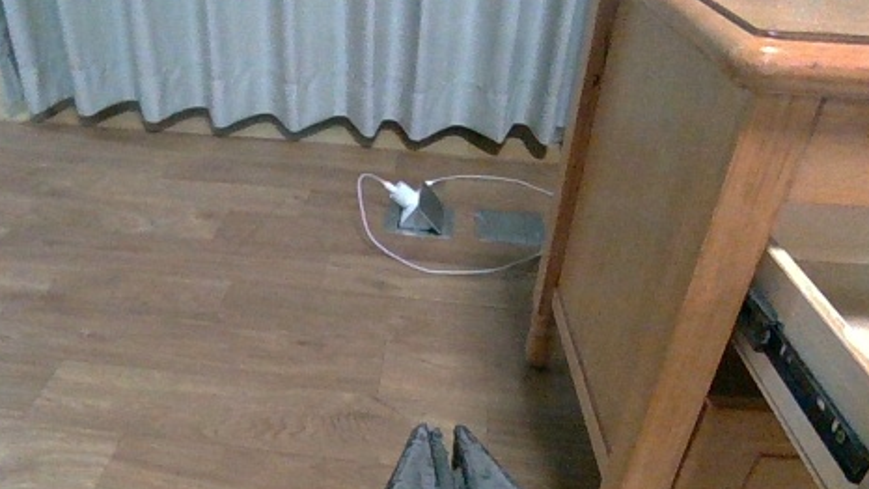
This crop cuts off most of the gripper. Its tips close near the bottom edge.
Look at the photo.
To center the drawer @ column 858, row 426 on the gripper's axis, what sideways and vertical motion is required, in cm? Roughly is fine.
24cm right; 16cm down

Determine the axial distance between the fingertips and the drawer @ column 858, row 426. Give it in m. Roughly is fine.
0.21m

